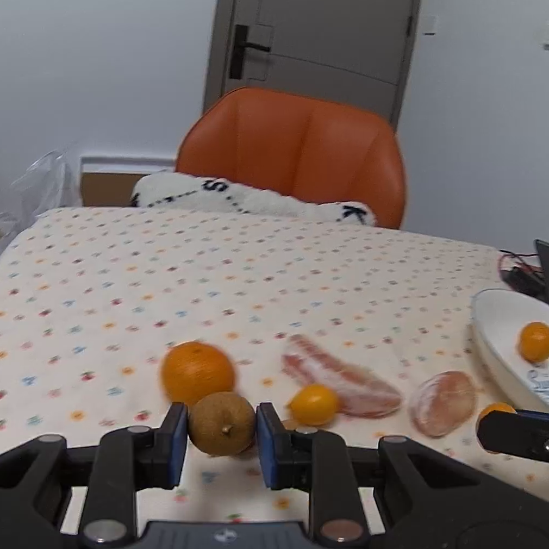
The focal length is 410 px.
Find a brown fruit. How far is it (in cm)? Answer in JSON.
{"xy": [220, 418], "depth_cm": 14.0}
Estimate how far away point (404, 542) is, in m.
0.053
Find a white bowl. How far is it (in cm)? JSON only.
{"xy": [507, 317], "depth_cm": 33.0}
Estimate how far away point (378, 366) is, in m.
0.282
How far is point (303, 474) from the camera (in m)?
0.101
